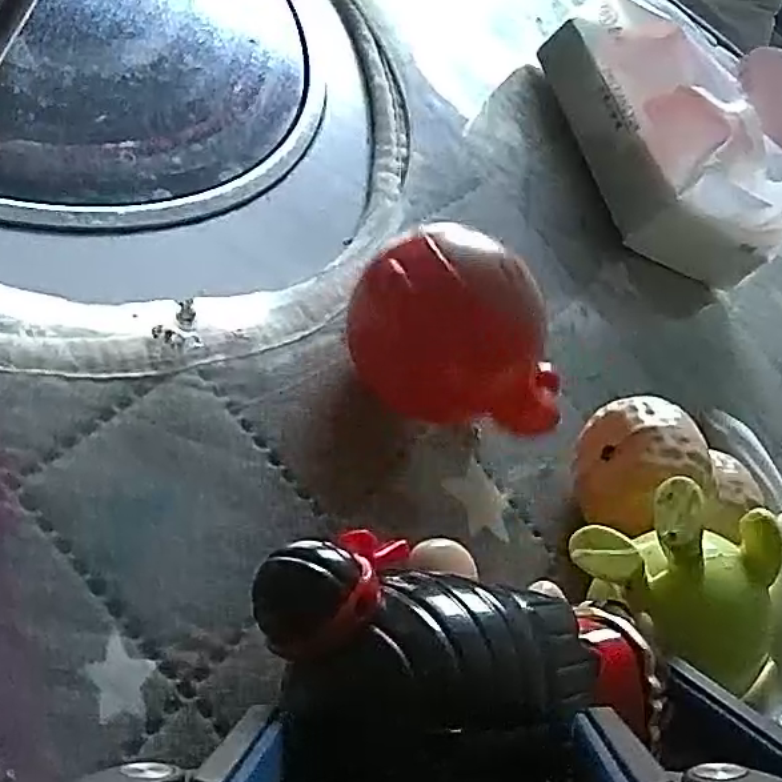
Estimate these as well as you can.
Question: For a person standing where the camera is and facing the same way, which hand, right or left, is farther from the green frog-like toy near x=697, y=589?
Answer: left

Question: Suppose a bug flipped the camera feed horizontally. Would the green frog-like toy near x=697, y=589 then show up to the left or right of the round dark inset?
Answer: left

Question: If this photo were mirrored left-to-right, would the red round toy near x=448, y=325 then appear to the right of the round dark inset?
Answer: no

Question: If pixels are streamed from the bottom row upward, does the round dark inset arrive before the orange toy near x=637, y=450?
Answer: no

